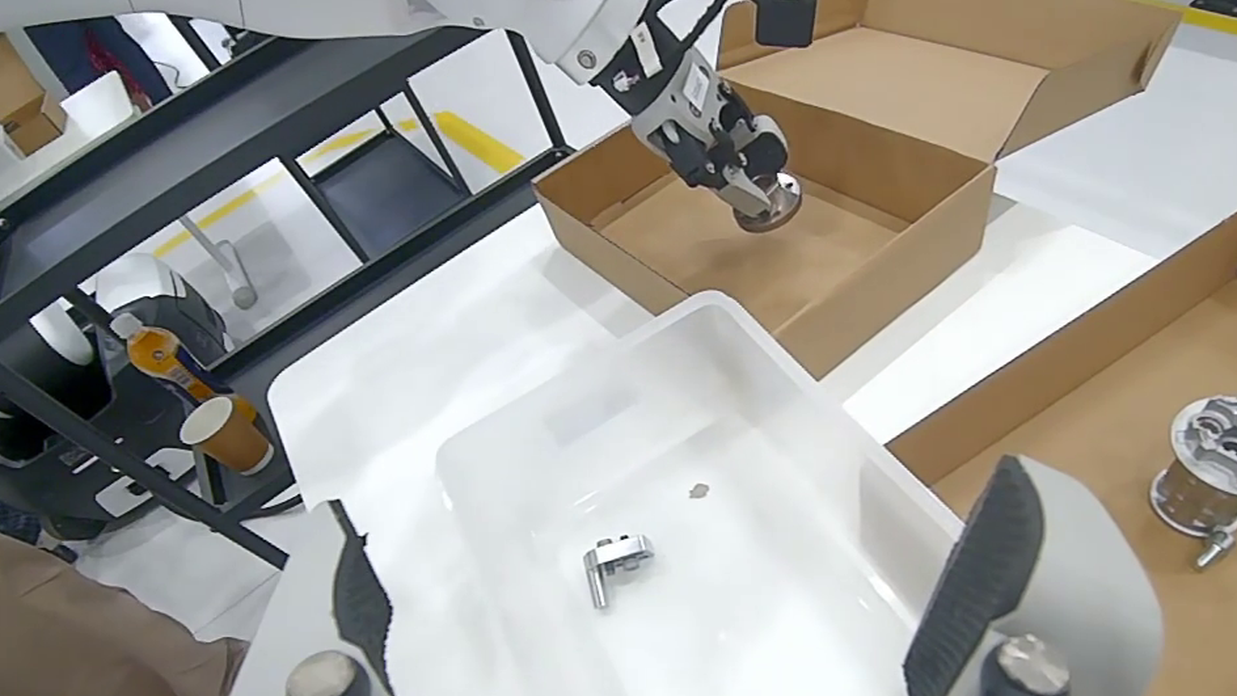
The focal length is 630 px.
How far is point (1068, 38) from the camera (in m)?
0.52
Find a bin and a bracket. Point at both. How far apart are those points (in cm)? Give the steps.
Bin: pixel (881, 468), depth ≈ 28.8 cm
Bracket: pixel (616, 562), depth ≈ 38.2 cm
Offset across the image ≈ 14.6 cm
Depth offset = 38.2 - 28.8 = 9.4 cm
Total distance = sqrt(offset across the image^2 + depth offset^2) = sqrt(14.6^2 + 9.4^2) = 17.4 cm
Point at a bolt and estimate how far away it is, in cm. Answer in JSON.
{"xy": [1215, 548], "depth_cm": 30.5}
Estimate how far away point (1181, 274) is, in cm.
37.3
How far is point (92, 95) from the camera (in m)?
2.02
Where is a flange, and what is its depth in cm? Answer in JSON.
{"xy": [776, 209], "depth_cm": 50.2}
